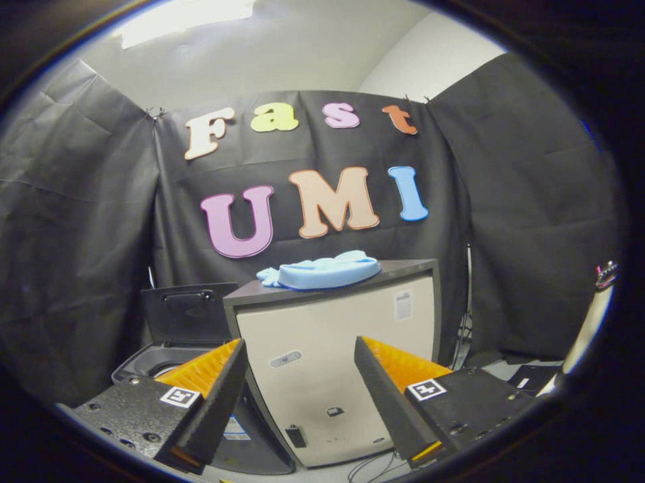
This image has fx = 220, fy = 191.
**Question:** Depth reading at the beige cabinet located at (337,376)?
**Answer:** Around 323 millimetres.

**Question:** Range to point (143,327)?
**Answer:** 515 millimetres from the camera.

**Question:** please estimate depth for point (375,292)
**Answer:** Around 349 millimetres.

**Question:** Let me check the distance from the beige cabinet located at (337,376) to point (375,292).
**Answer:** About 191 millimetres.

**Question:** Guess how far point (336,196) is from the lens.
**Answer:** The depth is 823 millimetres.

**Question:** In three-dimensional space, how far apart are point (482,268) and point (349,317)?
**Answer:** I'd say 1042 millimetres.

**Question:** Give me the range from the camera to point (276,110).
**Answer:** Close to 845 millimetres.

